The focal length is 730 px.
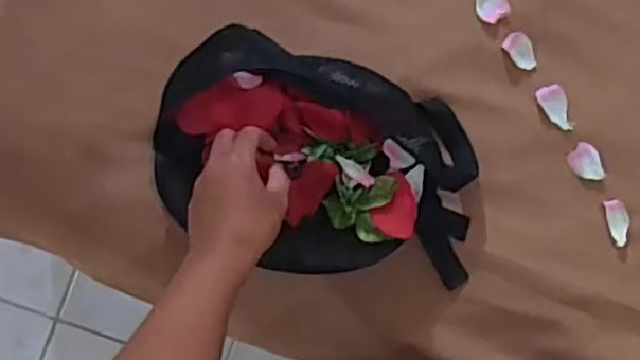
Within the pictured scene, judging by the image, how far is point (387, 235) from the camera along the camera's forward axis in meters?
0.661

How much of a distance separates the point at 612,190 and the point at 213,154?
397 mm

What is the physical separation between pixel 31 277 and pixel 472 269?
827mm

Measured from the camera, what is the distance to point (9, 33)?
0.684 meters

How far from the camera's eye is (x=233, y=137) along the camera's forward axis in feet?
2.073

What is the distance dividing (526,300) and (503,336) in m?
0.042

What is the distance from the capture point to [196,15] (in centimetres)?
72.0

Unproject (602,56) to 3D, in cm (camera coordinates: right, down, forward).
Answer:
(27.8, -12.2, 72.5)

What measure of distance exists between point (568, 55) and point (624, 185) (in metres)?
0.140

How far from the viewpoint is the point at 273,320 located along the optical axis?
795mm

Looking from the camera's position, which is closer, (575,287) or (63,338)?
(575,287)

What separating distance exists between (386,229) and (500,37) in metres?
0.227

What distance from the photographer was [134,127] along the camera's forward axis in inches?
28.96

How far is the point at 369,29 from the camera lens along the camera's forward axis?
72.7cm

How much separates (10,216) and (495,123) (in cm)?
53.1

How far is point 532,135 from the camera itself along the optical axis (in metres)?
0.721

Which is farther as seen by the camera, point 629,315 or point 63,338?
point 63,338

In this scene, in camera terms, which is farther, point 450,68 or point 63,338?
point 63,338

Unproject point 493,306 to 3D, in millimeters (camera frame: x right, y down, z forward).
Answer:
(169, 124, 720)

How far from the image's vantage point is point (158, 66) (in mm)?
720

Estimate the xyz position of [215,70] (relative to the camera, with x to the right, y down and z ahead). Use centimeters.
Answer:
(-9.8, -10.3, 68.4)
